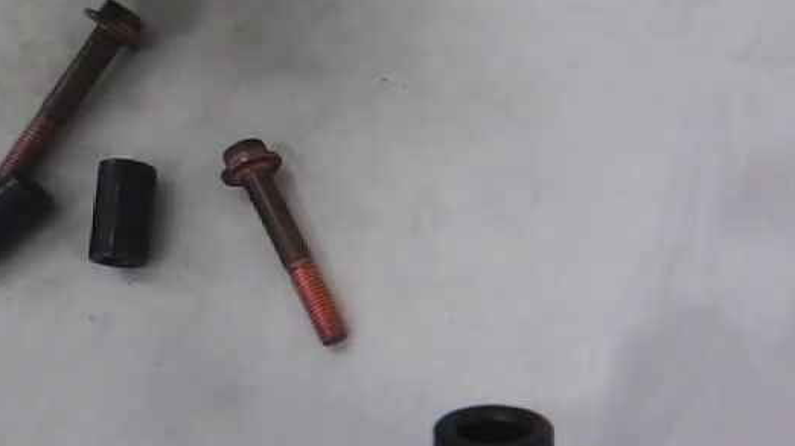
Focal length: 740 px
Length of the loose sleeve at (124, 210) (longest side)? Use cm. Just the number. 3.6
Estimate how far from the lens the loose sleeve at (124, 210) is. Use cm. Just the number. 24.4
